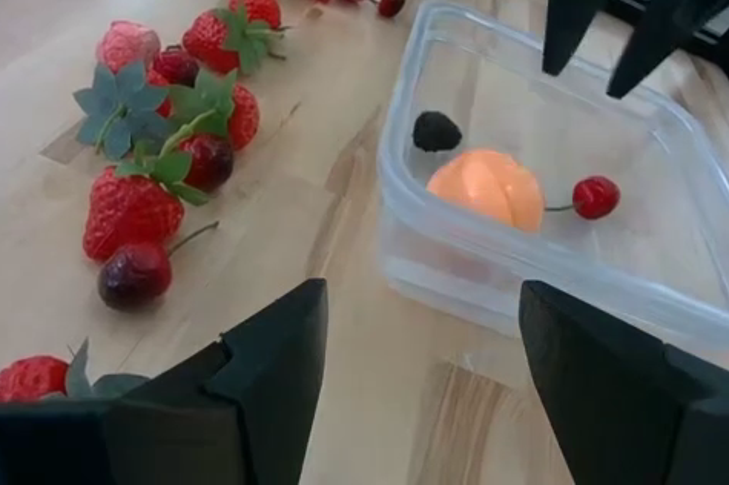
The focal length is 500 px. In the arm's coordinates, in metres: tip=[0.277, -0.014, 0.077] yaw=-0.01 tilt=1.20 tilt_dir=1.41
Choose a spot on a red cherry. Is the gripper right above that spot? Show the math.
Red cherry: pixel (596, 191)
Going straight down, the gripper lands at: (322, 446)
Offset right in the picture: about 0.140 m
Offset up in the picture: about 0.153 m
Picture right, in the arm's axes = (cos(yaw), sin(yaw)) = (cos(-0.01), sin(-0.01)) = (1.000, -0.010)
Picture up, in the arm's axes = (-sin(yaw), cos(yaw)) = (0.010, 1.000)
Move = offset right * picture right + offset up * picture up = 0.140 * (1.000, -0.010) + 0.153 * (0.010, 1.000) = (0.142, 0.152) m
Target = tip + move = (0.277, -0.014) + (0.142, 0.152) = (0.419, 0.138) m
Length of the move = sqrt(0.142^2 + 0.152^2) = 0.208 m
Lined up (within 0.02 m)? 0.208 >= 0.02, so no
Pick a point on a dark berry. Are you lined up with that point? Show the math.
Dark berry: pixel (435, 129)
Going straight down, the gripper lands at: (322, 446)
Offset right in the picture: about 0.042 m
Offset up in the picture: about 0.172 m
Picture right, in the arm's axes = (cos(yaw), sin(yaw)) = (cos(-0.01), sin(-0.01)) = (1.000, -0.010)
Picture up, in the arm's axes = (-sin(yaw), cos(yaw)) = (0.010, 1.000)
Move = offset right * picture right + offset up * picture up = 0.042 * (1.000, -0.010) + 0.172 * (0.010, 1.000) = (0.044, 0.172) m
Target = tip + move = (0.277, -0.014) + (0.044, 0.172) = (0.321, 0.158) m
Length of the move = sqrt(0.044^2 + 0.172^2) = 0.178 m
Lined up (within 0.02 m)? 0.178 >= 0.02, so no
